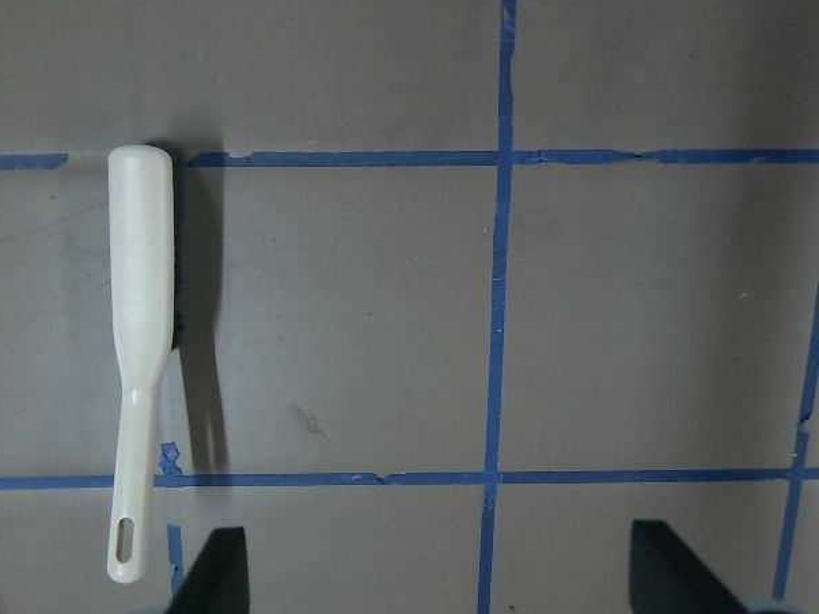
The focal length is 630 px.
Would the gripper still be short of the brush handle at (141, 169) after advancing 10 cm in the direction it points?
Yep

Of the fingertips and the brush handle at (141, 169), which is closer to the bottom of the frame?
The fingertips

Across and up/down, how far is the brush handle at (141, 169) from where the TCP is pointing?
Left by 16.3 cm, up by 11.9 cm

